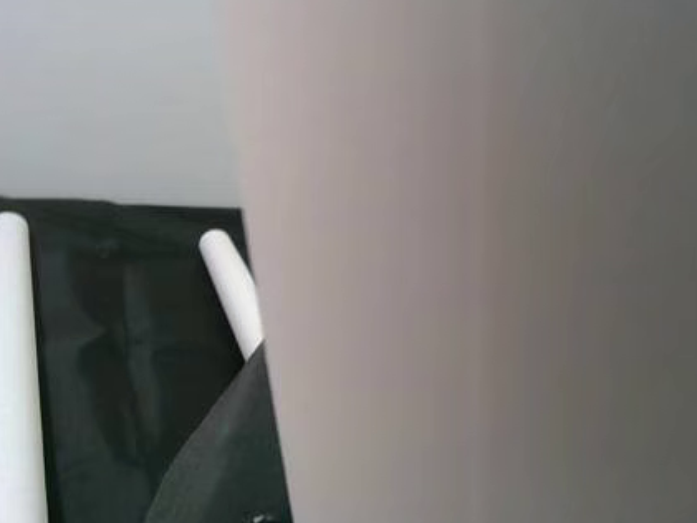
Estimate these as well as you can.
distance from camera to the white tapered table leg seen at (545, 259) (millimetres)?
49 millimetres

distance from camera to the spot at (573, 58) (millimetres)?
44 millimetres

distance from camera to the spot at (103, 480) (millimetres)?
331 millimetres

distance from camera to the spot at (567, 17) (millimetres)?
44 millimetres

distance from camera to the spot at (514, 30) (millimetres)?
45 millimetres

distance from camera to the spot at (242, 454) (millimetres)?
69 millimetres

